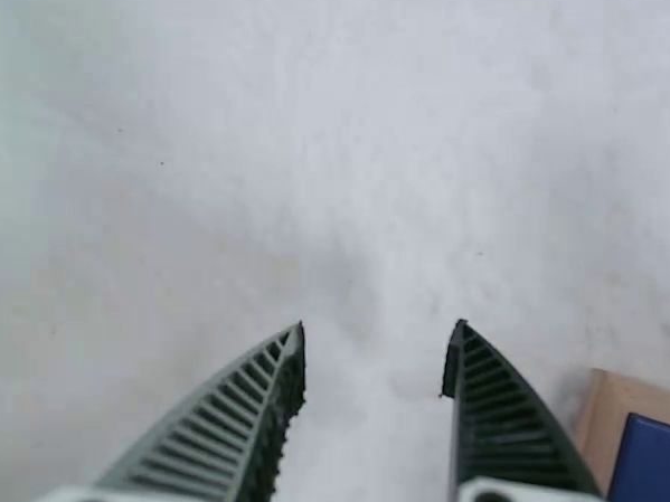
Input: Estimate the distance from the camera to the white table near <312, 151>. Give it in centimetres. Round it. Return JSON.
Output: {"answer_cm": 15}
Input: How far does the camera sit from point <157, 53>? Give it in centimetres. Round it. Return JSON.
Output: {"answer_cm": 15}
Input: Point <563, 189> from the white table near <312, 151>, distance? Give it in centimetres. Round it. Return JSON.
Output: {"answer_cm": 7}
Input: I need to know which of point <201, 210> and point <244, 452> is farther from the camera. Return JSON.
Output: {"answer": "point <201, 210>"}
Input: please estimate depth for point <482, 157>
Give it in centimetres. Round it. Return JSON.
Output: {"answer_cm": 15}
